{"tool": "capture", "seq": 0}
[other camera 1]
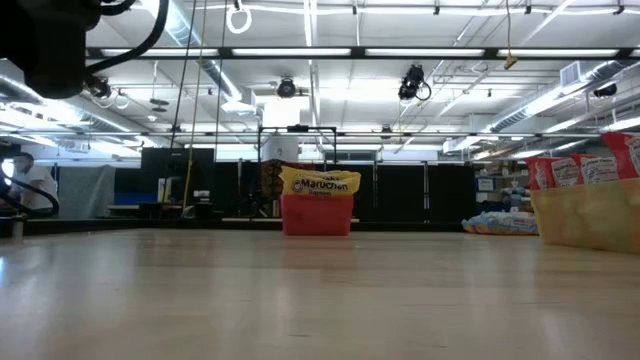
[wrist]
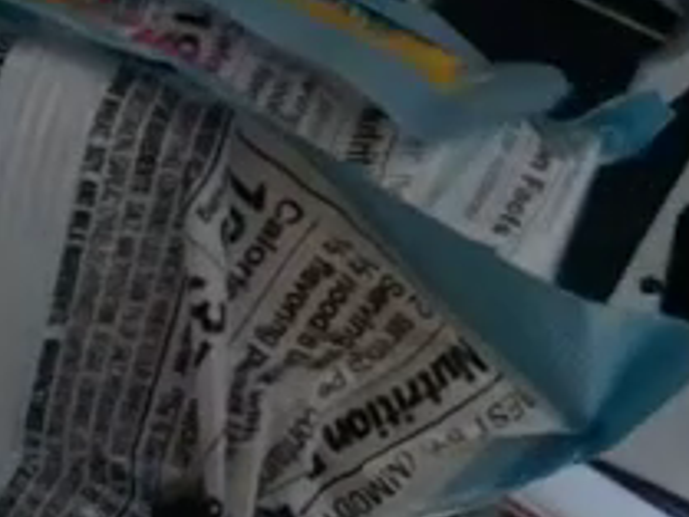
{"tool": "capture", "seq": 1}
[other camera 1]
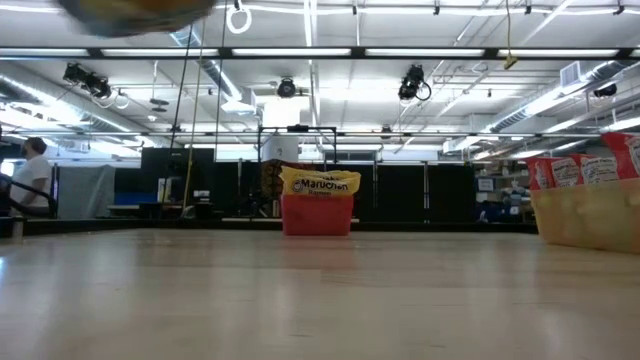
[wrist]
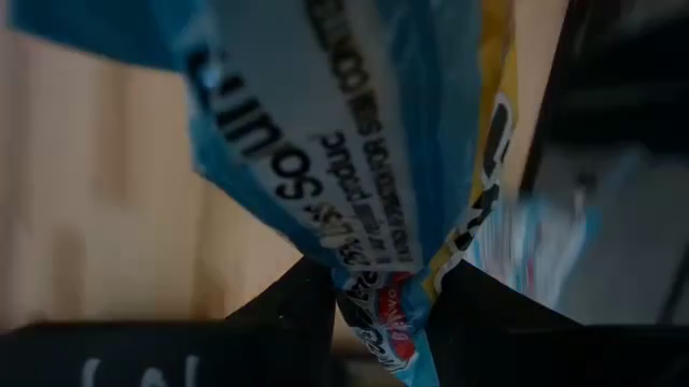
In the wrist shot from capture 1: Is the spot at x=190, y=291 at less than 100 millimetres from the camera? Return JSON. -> {"estimate": false}
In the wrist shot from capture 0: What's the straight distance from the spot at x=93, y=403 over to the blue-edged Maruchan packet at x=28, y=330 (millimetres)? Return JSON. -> {"estimate_mm": 10}
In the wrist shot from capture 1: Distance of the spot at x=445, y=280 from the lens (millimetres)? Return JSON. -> {"estimate_mm": 79}
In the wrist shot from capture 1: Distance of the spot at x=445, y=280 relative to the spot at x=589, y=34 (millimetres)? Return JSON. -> {"estimate_mm": 440}
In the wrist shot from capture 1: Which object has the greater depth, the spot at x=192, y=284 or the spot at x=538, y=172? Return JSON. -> {"estimate": "spot at x=538, y=172"}
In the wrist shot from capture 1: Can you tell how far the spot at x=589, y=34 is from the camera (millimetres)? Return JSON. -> {"estimate_mm": 383}
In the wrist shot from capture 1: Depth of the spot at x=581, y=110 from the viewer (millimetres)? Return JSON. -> {"estimate_mm": 404}
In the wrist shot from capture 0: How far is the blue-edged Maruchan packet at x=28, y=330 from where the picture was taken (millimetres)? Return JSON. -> {"estimate_mm": 107}
